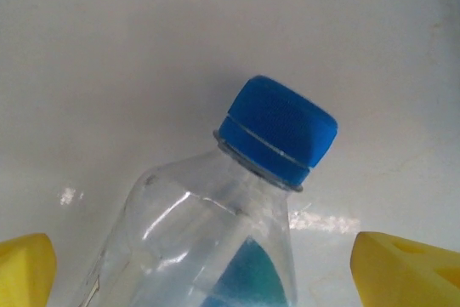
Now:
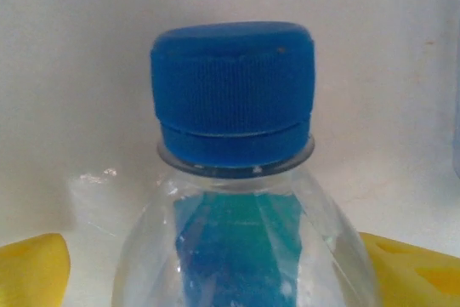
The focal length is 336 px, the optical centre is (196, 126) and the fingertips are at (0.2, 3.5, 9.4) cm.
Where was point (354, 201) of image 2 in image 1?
[390, 174]
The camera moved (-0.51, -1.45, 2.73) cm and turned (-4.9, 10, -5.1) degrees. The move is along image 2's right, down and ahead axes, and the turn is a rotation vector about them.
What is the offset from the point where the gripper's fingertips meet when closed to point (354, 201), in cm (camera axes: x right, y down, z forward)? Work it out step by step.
Match in image 1: (390, 174)
Lens distortion: small
With the camera's turn undone = (390, 174) rotated by (4.9, -10, 5.1) degrees = (314, 155)
Parallax in y = 155 - 201 = -46 px
Pixels from centre = 155 - 126 = 29 px
Depth = (focal length * move down - pixels from centre * move ahead) / parallax = (336 * (-1.45) - 29 * 2.73) / (-46) = (-487.2 - 79.17) / (-46) = -566.37 / (-46) = 12.3 cm
Right of the camera = (x - centre x) * depth / focal length = (354 - 196) * 12.3 / 336 = 5.8 cm
Down from the camera = (y - centre y) * depth / focal length = (201 - 126) * 12.3 / 336 = 2.7 cm
From the fingertips = (right, down, depth) - fingertips = (5.8, 2.7, 12.3) - (0.2, 3.5, 9.4) = (5.6, -0.8, 2.9) cm
Between the fingers? no
